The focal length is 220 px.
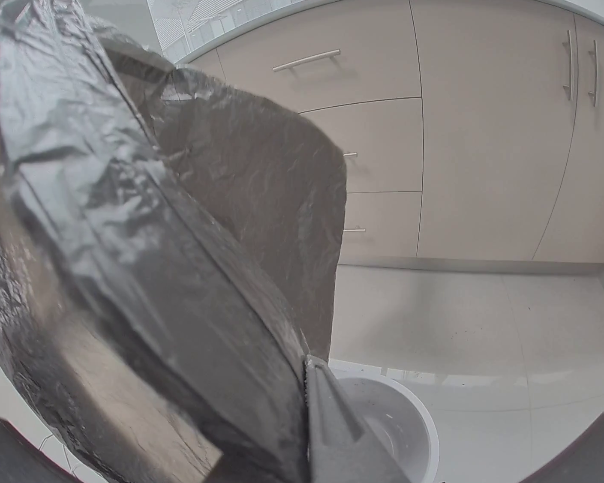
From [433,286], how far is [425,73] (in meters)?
0.608

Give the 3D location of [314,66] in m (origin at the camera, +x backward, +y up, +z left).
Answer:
(-0.402, 0.377, -0.028)

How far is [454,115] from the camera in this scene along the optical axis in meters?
0.368

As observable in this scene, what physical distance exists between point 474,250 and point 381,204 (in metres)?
0.313

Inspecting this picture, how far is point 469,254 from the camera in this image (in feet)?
1.832

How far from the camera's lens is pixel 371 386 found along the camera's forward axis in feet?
1.005

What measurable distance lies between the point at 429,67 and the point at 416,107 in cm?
8.9

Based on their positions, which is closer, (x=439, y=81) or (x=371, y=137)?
(x=439, y=81)

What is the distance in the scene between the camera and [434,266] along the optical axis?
2.299 ft

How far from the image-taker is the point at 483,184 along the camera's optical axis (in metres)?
0.429

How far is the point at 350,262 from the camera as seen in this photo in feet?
2.710

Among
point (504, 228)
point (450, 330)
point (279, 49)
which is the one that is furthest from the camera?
point (450, 330)

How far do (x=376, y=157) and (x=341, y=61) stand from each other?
227 mm

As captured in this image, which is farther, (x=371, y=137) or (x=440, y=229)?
(x=440, y=229)

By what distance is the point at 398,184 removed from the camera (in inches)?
20.38

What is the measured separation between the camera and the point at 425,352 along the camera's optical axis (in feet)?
1.674

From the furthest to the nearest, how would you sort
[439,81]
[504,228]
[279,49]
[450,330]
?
[450,330]
[504,228]
[279,49]
[439,81]

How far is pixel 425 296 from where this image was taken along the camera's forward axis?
0.643 meters

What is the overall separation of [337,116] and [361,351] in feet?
1.974

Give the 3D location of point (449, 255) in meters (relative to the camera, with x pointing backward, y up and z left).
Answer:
(-0.587, -0.041, -0.439)

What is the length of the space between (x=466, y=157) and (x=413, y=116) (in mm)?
154

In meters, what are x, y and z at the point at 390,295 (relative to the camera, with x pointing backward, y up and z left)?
(-0.684, -0.175, -0.289)

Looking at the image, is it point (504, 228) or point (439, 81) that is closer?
point (439, 81)
